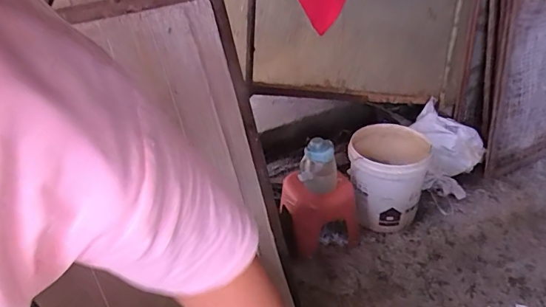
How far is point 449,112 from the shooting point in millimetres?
2090

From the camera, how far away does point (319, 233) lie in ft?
5.645

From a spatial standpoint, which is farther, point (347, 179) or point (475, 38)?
point (475, 38)

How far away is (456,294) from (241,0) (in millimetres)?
1191

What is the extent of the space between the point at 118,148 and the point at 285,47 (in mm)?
1298

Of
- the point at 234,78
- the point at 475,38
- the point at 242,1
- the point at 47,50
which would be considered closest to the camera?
the point at 47,50

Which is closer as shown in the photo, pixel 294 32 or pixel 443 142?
pixel 294 32

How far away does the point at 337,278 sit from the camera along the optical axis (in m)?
1.555

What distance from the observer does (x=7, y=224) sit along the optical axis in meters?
0.164

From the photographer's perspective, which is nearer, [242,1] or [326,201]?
[242,1]

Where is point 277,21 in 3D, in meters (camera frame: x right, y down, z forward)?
(0.013, -0.428, 1.399)

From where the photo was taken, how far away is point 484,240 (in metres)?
1.709

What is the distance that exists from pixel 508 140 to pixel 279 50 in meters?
1.241

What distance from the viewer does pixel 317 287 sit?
1.474 m

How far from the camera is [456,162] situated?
2001 millimetres

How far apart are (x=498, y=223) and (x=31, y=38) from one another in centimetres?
194.3

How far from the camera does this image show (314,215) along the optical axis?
175.0 centimetres

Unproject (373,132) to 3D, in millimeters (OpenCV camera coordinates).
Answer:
(409, -86, 1758)

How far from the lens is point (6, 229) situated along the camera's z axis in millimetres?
164

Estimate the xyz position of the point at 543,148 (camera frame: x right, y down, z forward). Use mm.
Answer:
(1386, -25, 2210)

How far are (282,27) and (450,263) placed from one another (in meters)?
1.033

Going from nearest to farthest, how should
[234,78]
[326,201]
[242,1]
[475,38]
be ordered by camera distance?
[234,78] < [242,1] < [326,201] < [475,38]

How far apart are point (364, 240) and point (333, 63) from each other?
698 mm
